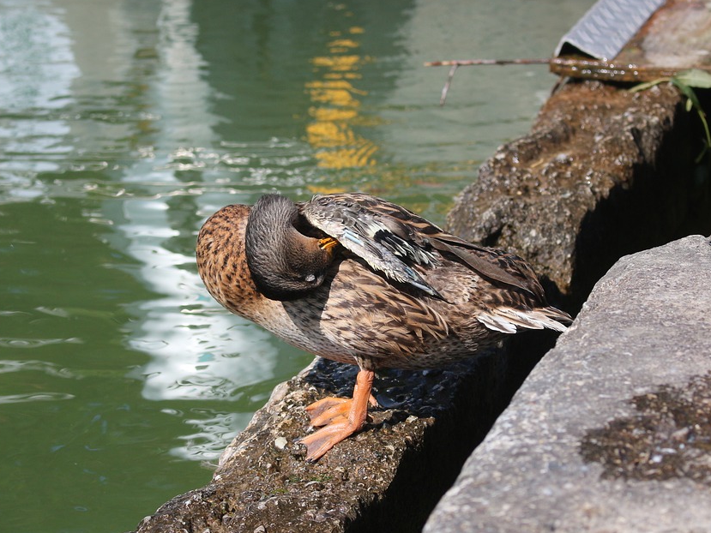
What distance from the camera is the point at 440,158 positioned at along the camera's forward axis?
43.6 feet

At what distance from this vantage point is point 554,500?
3432 millimetres

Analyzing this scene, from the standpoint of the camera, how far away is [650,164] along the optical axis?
373 inches

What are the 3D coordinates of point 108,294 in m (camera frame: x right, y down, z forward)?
(-1.21, 0.14, 10.23)

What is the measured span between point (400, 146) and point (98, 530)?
698cm

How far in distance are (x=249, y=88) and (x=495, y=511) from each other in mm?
12636

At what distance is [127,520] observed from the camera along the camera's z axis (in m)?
7.11

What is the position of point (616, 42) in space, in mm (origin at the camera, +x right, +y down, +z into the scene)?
(1391, -1196, 11095)

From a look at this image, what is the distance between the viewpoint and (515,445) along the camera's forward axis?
3.75 metres

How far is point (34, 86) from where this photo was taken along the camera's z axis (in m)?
16.0

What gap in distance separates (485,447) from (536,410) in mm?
222

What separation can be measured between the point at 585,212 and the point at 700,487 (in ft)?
15.8

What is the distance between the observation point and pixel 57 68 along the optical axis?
54.9 ft

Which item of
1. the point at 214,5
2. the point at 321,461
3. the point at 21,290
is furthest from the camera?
the point at 214,5

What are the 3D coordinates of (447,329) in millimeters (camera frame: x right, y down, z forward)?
(268, 184, 6059)

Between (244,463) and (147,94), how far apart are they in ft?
32.8

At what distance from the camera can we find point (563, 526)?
3322 mm

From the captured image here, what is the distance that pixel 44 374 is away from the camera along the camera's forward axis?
29.2 ft

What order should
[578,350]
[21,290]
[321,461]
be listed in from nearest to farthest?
[578,350]
[321,461]
[21,290]

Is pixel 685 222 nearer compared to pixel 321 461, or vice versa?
pixel 321 461

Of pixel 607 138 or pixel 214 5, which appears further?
pixel 214 5

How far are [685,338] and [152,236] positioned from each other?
725cm
